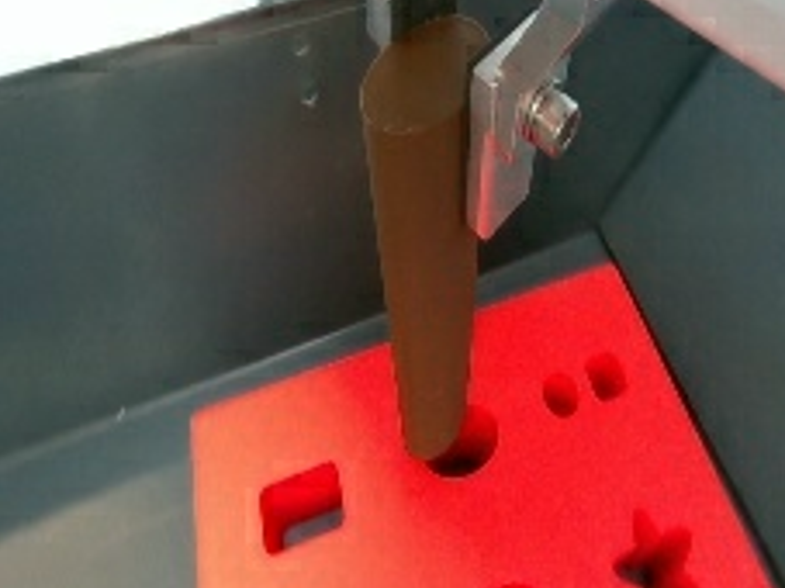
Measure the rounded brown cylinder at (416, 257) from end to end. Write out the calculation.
Real size ≈ 14.5 cm
Opposite edges: (408, 447), (427, 25)
Size in the image = √((427 − 408)² + (447 − 25)²) = 422 px
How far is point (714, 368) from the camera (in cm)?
30.4
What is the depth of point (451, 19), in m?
0.135
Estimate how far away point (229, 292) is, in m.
0.300
